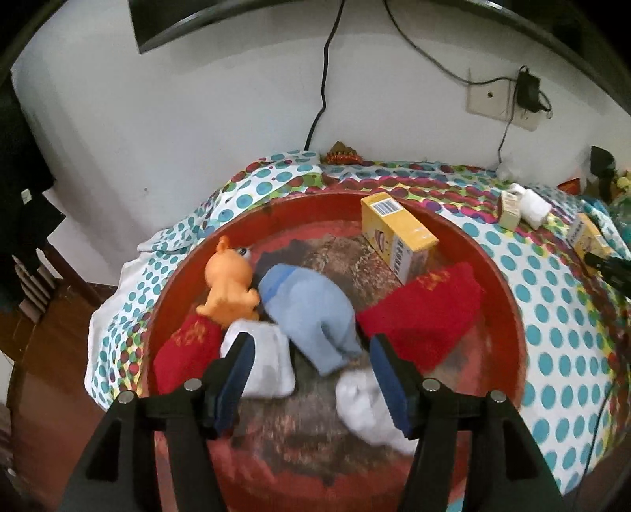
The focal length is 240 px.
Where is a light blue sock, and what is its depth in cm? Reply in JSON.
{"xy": [312, 311], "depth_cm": 16.2}
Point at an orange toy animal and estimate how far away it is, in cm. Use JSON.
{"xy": [228, 283], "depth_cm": 19.2}
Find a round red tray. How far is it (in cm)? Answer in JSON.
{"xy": [508, 307], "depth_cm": 15.1}
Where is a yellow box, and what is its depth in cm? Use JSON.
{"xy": [398, 236], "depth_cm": 19.6}
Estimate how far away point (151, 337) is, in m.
0.18
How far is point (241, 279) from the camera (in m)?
0.20
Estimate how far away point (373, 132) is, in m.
0.36
